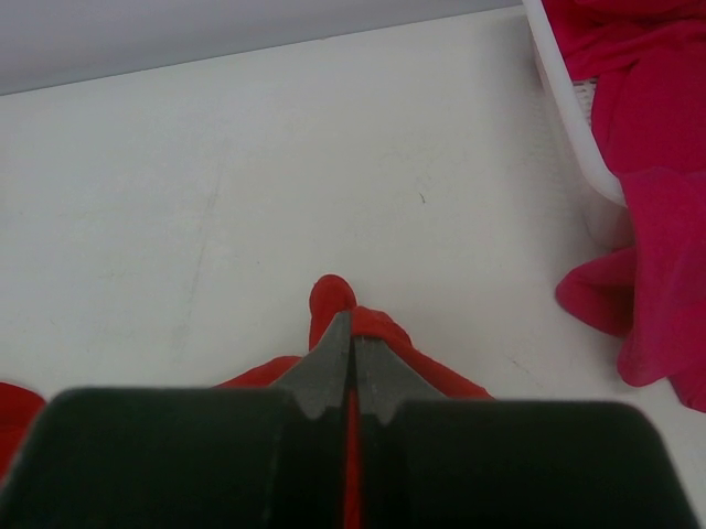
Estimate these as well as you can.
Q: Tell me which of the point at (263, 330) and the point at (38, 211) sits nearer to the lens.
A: The point at (263, 330).
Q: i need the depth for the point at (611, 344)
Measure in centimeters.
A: 29.8 centimeters.
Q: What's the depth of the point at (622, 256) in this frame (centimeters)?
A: 26.3 centimeters.
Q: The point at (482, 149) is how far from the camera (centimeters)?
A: 41.3 centimeters.
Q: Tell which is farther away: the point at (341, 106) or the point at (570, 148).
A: The point at (341, 106).
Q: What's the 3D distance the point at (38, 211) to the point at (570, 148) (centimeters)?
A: 54.9 centimeters.
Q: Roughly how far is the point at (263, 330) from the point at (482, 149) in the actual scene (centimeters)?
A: 26.5 centimeters.
